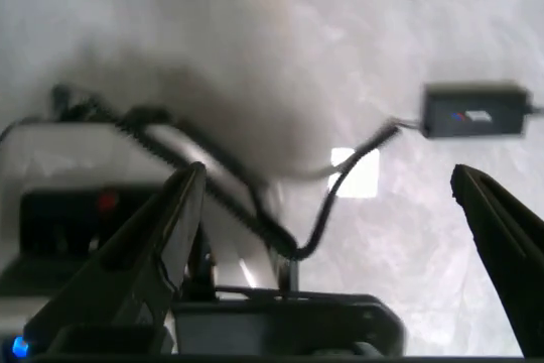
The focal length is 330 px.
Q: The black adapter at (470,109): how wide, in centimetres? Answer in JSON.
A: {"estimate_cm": 10.6}
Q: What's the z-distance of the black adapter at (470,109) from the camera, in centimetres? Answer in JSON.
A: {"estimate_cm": 64.5}
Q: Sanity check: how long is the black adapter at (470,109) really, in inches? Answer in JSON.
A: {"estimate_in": 8.2}
